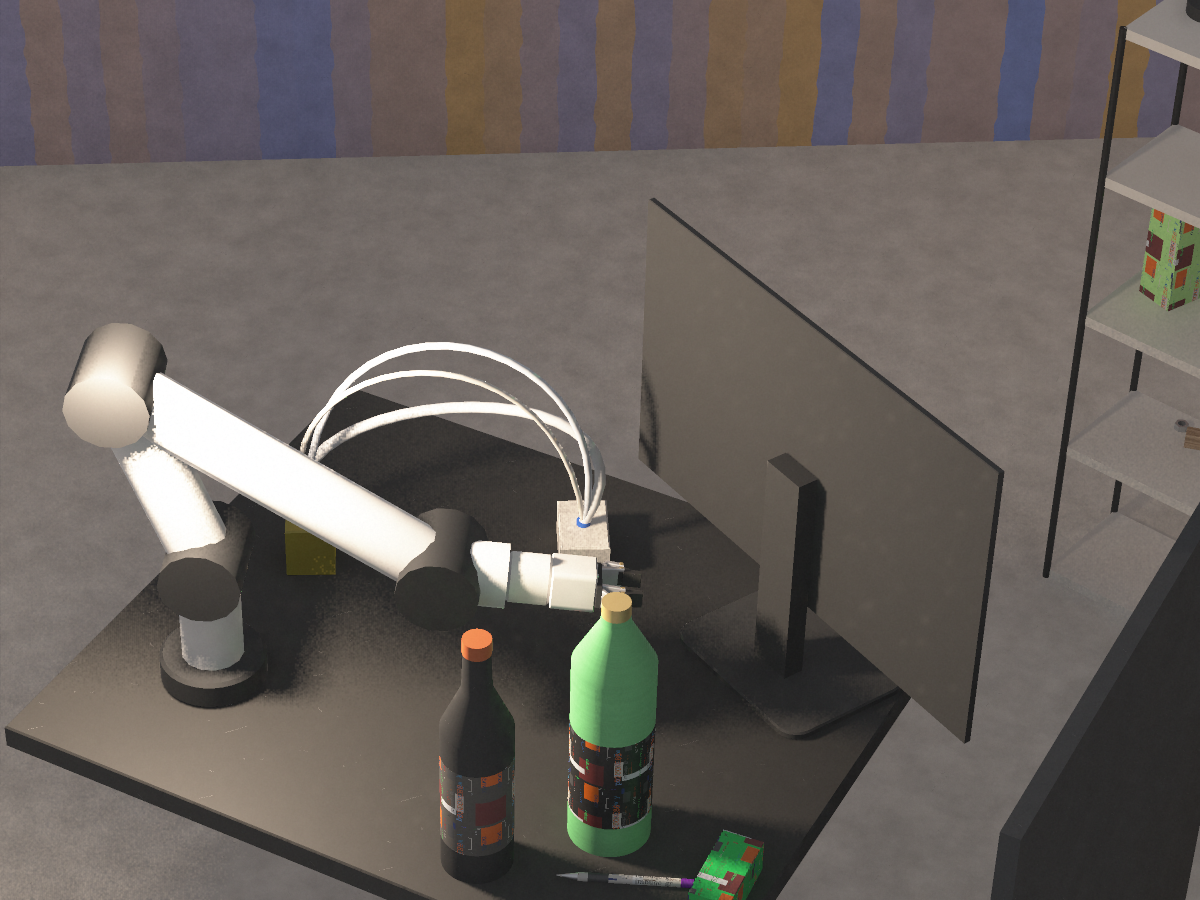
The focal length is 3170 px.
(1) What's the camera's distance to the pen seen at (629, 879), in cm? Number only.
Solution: 326
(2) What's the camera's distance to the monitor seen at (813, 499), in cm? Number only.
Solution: 337
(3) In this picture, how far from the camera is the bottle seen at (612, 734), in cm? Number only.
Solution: 319
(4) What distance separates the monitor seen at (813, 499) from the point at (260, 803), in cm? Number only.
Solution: 67
